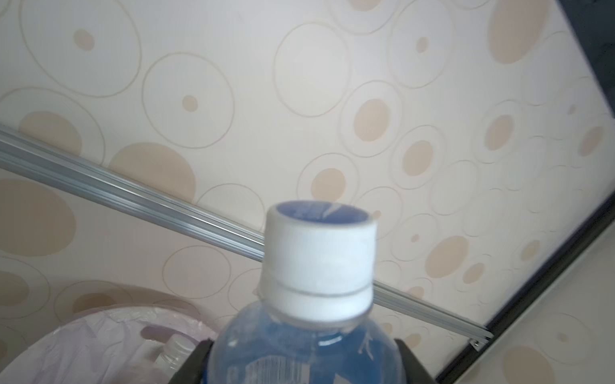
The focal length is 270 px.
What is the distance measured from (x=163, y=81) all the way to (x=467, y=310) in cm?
79.3

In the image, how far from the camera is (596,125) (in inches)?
21.27

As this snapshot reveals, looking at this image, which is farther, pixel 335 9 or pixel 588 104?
pixel 588 104

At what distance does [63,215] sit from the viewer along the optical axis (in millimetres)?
336

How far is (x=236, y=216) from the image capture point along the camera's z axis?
406mm

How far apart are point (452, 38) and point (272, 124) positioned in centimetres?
27.6

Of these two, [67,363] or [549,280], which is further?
[549,280]

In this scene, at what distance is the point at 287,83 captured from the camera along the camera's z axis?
1.145 ft

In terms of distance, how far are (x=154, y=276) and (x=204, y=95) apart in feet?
0.89

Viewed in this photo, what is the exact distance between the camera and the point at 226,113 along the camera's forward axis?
0.34 meters

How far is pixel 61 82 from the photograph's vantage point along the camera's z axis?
0.933 ft

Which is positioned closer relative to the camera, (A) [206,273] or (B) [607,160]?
(A) [206,273]

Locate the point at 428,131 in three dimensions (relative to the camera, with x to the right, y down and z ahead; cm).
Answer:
(19.1, -8.9, 43.7)

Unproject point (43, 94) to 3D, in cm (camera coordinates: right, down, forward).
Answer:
(-28.5, -9.8, 28.3)

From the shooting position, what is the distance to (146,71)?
0.30 metres

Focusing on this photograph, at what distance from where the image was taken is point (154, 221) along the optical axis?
0.34 metres

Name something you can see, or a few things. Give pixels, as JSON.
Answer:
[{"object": "bottle", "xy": [309, 359]}]

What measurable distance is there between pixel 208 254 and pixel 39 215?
0.21m
